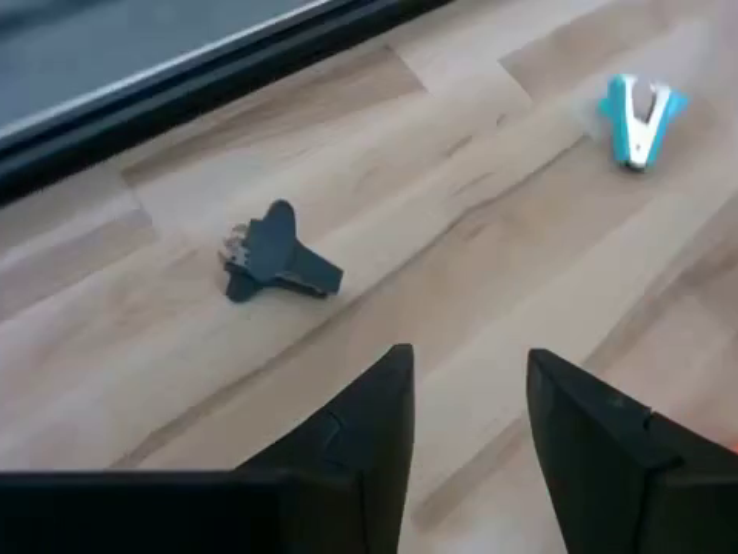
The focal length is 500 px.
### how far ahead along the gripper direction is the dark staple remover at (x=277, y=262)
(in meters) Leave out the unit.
0.100

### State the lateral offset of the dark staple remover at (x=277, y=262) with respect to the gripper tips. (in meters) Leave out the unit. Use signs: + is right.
-0.073

